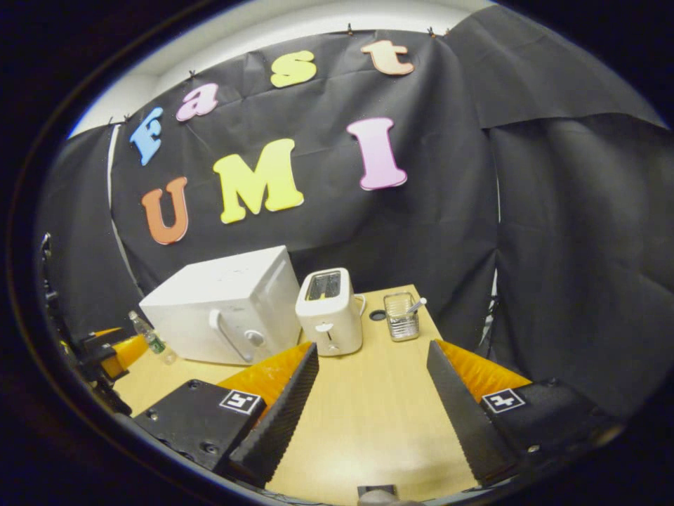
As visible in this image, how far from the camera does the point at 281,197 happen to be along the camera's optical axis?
830mm

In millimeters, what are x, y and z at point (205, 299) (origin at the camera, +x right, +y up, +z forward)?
(-286, -107, 416)

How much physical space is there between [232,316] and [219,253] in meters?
0.567

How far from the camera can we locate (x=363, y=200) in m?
0.789

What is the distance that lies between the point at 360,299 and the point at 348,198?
0.408m

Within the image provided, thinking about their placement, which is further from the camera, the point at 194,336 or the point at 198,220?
the point at 198,220

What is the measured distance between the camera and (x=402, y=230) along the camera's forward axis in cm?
81.4

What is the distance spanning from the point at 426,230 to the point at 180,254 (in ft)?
3.590

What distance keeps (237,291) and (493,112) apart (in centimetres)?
103.5

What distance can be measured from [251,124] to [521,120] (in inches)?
39.69

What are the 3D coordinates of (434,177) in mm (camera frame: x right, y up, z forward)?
(357, 327, 749)

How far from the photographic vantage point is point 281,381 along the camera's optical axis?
94 mm

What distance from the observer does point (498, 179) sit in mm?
674

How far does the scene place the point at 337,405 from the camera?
0.344 meters

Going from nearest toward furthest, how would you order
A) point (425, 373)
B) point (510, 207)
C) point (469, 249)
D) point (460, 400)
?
point (460, 400) → point (425, 373) → point (510, 207) → point (469, 249)

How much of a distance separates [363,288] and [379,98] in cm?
88.0

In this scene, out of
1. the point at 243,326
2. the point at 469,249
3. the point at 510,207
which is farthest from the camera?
the point at 469,249

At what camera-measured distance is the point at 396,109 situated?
26.49 inches

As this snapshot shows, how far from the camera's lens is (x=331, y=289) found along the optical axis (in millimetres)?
546

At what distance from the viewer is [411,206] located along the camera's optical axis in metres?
0.788

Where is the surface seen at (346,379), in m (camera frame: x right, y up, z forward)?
(0.012, -0.306, 0.415)

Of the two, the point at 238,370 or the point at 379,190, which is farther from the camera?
the point at 379,190

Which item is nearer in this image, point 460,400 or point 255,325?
point 460,400
